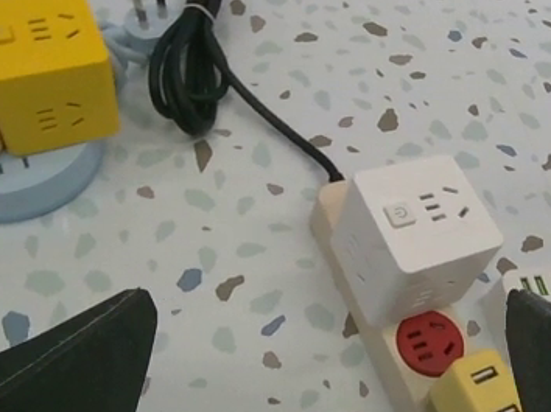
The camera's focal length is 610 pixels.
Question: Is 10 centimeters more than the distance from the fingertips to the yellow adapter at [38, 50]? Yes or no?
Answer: No.

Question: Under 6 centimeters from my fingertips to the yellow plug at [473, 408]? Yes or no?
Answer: No.

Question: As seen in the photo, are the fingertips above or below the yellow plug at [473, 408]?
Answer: Above.

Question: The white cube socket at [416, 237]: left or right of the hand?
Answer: Right.

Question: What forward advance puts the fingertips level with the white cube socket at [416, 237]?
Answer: 9.3 centimeters.

